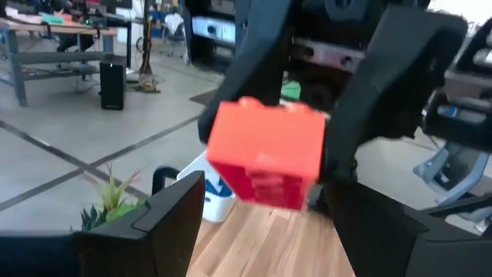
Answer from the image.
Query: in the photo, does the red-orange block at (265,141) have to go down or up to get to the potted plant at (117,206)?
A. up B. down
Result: B
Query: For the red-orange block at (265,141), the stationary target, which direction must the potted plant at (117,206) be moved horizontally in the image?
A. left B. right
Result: B
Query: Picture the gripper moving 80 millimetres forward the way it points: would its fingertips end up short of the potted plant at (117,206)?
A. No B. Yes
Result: B
